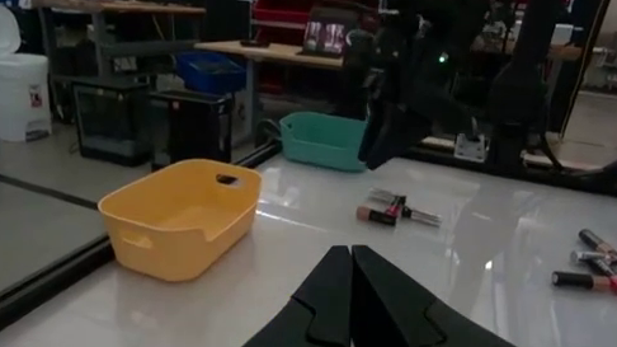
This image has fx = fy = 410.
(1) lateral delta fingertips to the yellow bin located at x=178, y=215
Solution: 6.1 in to the left
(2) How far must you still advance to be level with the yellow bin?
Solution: 12.6 in
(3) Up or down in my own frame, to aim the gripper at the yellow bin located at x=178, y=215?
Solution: down
